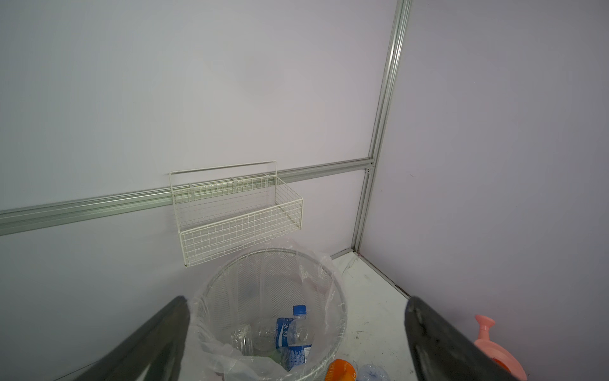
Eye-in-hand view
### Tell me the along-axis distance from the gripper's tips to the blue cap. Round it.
26 cm.

